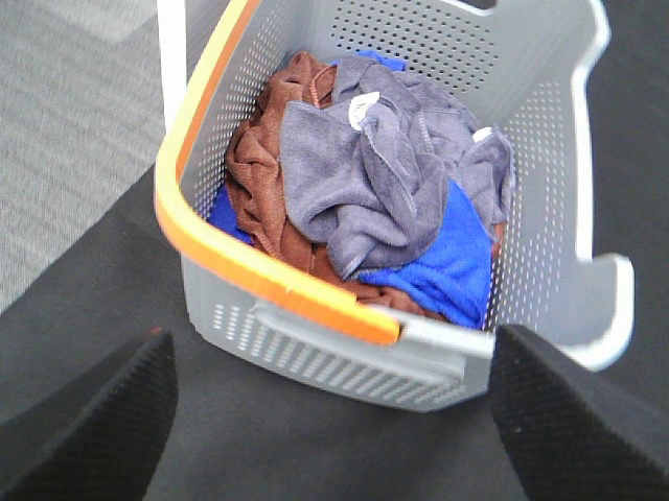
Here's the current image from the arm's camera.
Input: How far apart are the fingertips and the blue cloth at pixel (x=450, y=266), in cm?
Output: About 30.1 cm
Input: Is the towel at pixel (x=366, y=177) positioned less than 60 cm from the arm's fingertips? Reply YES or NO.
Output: YES
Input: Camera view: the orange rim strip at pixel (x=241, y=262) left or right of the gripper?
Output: Left
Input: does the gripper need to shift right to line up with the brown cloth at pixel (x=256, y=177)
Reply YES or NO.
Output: NO
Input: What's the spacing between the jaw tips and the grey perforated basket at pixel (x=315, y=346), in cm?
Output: About 17.9 cm
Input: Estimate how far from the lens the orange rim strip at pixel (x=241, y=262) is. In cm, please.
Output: About 23.8 cm
